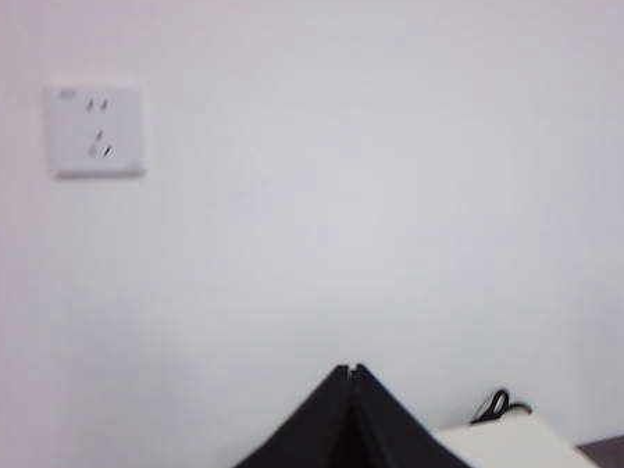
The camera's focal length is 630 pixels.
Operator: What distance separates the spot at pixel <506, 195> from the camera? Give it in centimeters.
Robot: That's 85.9 centimeters.
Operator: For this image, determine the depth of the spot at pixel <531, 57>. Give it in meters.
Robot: It's about 0.813 meters away.
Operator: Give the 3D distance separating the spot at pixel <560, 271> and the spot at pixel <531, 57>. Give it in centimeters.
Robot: Estimated: 31.8 centimeters.
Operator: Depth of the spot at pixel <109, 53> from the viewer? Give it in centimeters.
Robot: 66.4 centimeters, roughly.
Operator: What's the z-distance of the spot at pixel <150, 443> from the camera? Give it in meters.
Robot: Roughly 0.792 meters.
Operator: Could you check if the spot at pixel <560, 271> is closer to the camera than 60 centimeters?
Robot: No
